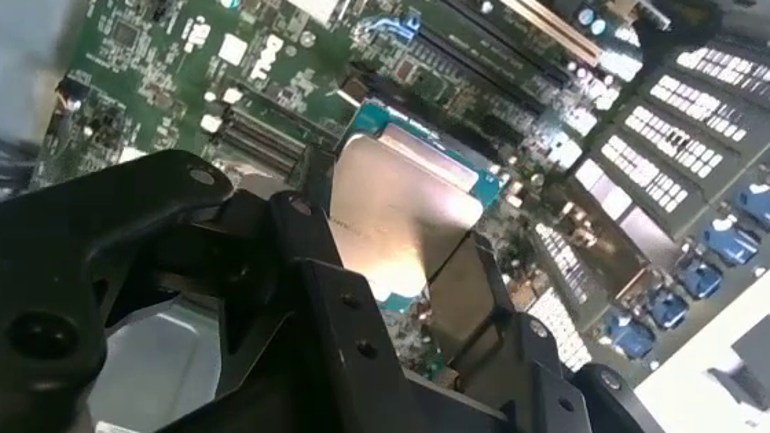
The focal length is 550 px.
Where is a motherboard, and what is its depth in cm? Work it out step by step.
Pixel: (234, 28)
Opposite edges: (77, 45), (605, 45)
Size in pixels = 605 - 77 = 528 px
Physical size: about 29.3 cm
Distance from the camera = focal length * physical size / size in pixels = 550 * 29.3 / 528 = 30.5 cm
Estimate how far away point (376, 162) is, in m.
0.138
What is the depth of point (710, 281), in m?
0.240
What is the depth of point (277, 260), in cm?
10.0
